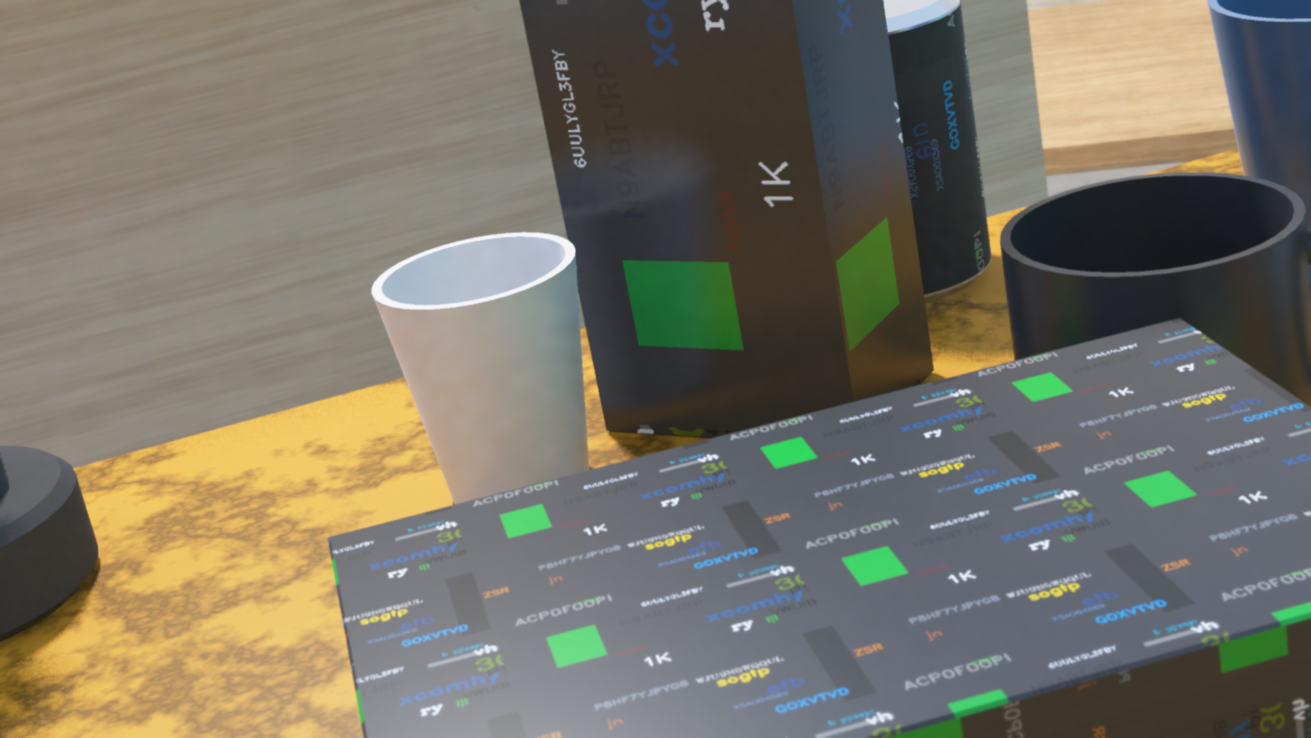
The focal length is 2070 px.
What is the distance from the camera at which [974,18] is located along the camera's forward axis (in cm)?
113.1

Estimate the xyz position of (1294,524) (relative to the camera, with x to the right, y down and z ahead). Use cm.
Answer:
(13.4, 3.3, 43.5)

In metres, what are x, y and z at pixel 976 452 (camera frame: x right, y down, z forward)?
(0.077, 0.020, 0.494)

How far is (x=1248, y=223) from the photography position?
62.2cm

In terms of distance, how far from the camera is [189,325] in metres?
1.057

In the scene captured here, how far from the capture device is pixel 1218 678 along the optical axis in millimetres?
402

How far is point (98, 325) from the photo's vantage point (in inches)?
41.08

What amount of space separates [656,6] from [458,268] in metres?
0.116

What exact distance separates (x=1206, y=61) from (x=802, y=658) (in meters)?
1.355

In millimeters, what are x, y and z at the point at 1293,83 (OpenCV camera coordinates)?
(205, -92, 666)

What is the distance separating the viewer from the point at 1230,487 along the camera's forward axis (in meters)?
0.456

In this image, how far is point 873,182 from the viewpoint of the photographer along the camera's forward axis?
2.195 ft

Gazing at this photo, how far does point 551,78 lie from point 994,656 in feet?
1.045

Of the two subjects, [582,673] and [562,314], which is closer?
[582,673]

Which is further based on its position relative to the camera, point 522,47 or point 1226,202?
point 522,47

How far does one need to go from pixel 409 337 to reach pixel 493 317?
3.0 cm

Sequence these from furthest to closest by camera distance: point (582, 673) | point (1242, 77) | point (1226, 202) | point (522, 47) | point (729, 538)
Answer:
point (522, 47), point (1242, 77), point (1226, 202), point (729, 538), point (582, 673)

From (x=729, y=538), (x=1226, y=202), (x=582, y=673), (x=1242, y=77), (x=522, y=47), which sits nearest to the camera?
(x=582, y=673)

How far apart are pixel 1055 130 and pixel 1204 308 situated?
1034 mm

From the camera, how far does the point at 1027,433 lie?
499 mm

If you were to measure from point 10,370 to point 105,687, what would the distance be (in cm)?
46.5

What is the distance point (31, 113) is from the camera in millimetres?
1002
